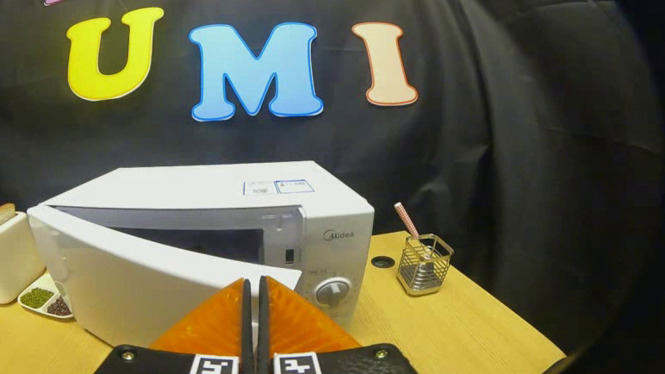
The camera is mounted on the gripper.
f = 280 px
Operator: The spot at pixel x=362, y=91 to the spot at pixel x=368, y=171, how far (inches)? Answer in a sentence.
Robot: distance from the spot at pixel x=362, y=91 to the spot at pixel x=368, y=171 is roughly 10 inches
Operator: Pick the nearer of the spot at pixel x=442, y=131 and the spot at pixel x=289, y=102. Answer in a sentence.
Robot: Measured from the camera, the closer of the spot at pixel x=442, y=131 and the spot at pixel x=289, y=102 is the spot at pixel x=289, y=102.
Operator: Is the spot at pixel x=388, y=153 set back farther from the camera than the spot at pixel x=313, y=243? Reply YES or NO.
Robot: YES
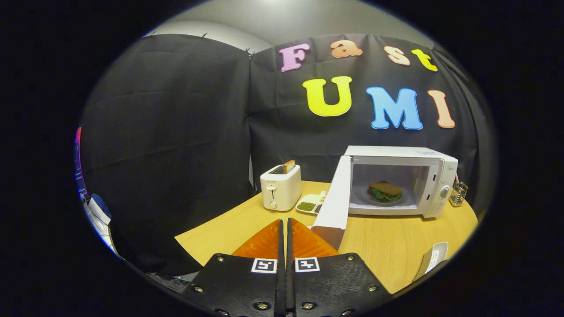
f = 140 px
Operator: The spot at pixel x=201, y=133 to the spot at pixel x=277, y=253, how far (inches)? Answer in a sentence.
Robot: distance from the spot at pixel x=201, y=133 to the spot at pixel x=277, y=253 is roughly 33 inches
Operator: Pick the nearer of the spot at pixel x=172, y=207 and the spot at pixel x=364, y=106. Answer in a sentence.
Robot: Measured from the camera, the closer of the spot at pixel x=172, y=207 and the spot at pixel x=364, y=106 is the spot at pixel x=172, y=207.
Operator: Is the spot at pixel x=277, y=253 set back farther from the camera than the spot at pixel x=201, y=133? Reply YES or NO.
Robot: NO
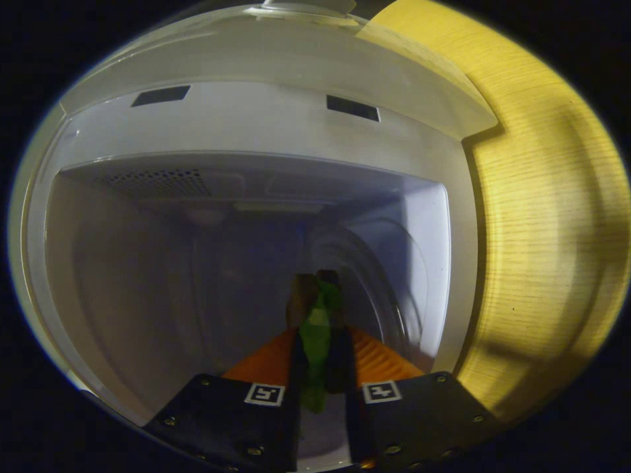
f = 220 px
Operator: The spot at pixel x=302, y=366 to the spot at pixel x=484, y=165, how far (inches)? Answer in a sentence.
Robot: distance from the spot at pixel x=302, y=366 to the spot at pixel x=484, y=165 is roughly 7 inches
